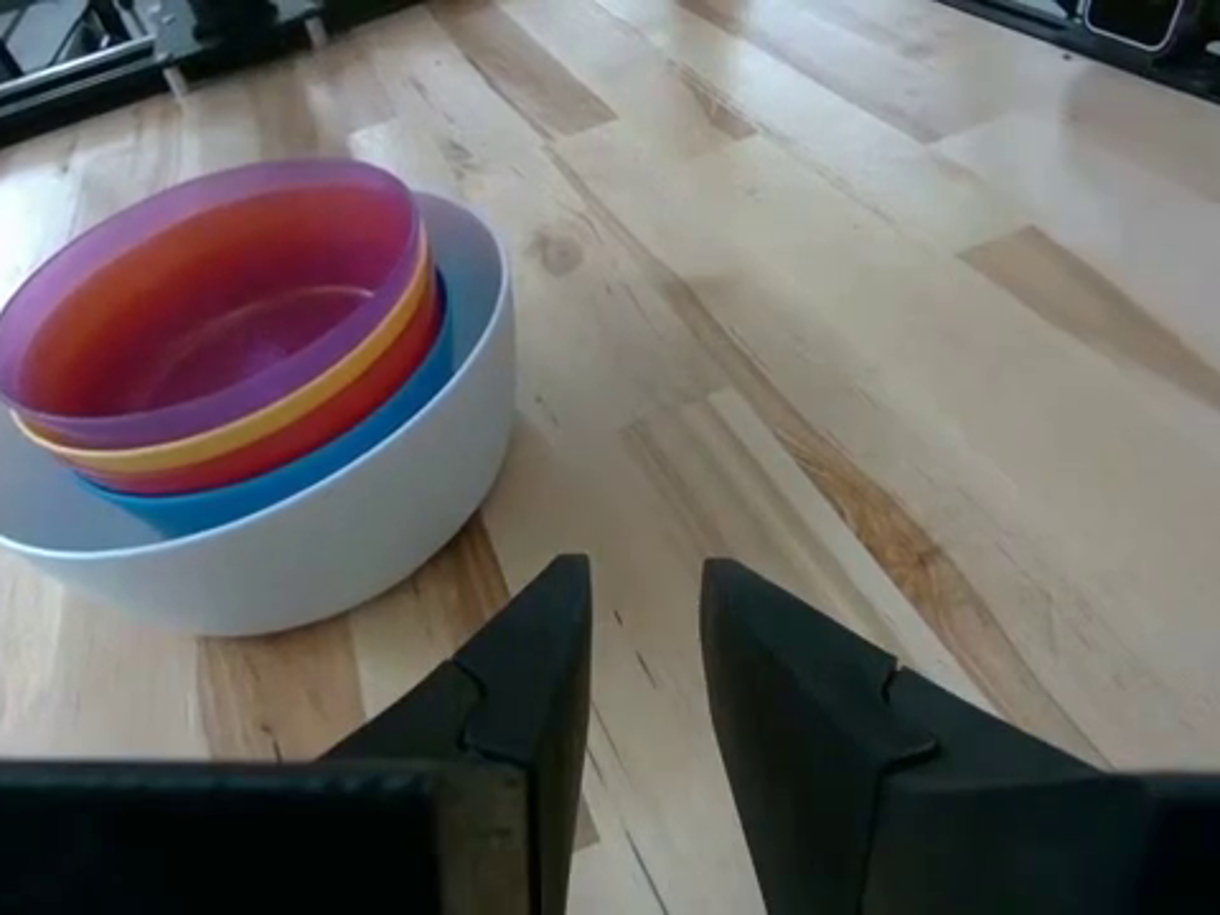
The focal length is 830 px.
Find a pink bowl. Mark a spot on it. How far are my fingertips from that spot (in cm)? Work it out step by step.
Where the fingertips would meet: pixel (652, 608), depth: about 11.0 cm
Pink bowl: pixel (222, 291), depth: about 27.2 cm
Forward = object depth - fingertip depth = 27.2 - 11.0 = 16.2 cm
Right of the fingertips: about -12.8 cm
Down from the fingertips: about -7.7 cm
Straight-line distance = sqrt(forward^2 + right^2 + down^2) = sqrt(16.2^2 + (-12.8)^2 + (-7.7)^2) = 22.0 cm
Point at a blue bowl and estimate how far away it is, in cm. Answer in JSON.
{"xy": [268, 491], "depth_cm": 19.6}
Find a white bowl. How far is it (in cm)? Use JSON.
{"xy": [283, 568], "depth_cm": 19.5}
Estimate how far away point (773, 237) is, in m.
0.316
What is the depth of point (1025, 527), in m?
0.206
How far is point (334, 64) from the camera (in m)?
0.577
